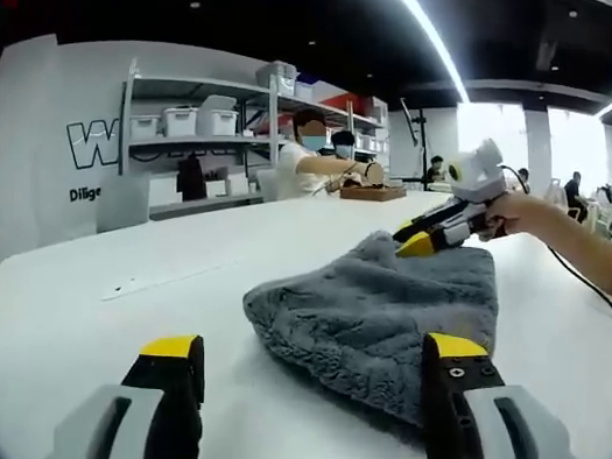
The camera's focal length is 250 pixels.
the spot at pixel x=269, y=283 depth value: 181 millimetres
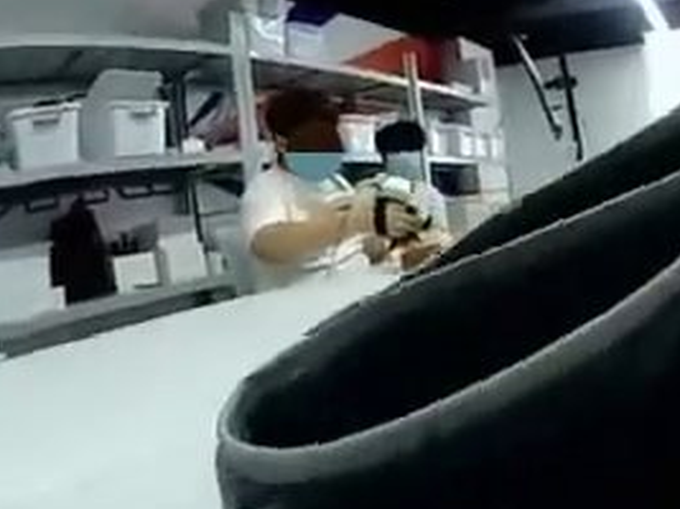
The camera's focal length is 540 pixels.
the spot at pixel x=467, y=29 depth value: 4971 millimetres
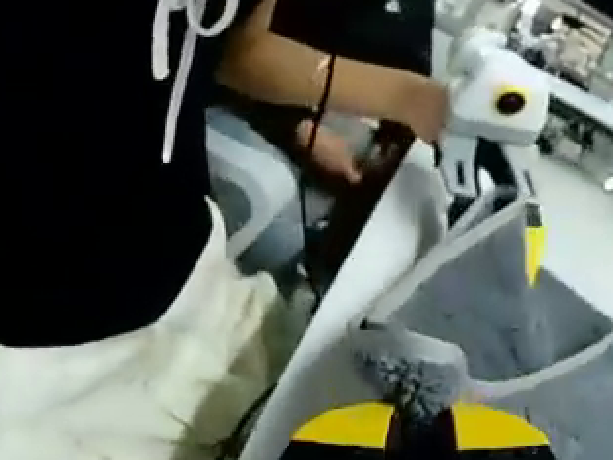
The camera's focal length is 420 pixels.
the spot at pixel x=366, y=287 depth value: 240 millimetres
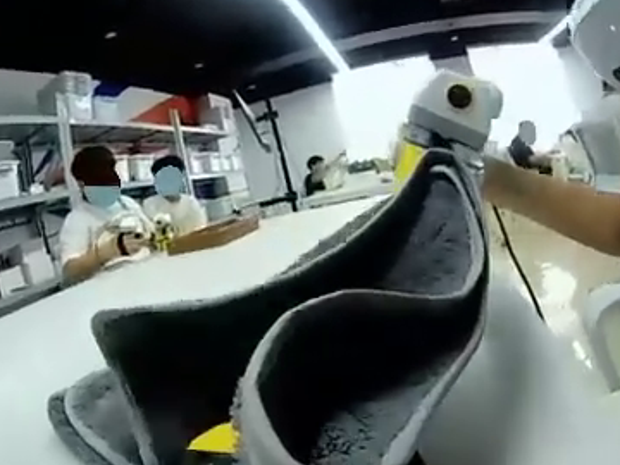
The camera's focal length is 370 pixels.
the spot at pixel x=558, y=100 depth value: 4352 millimetres
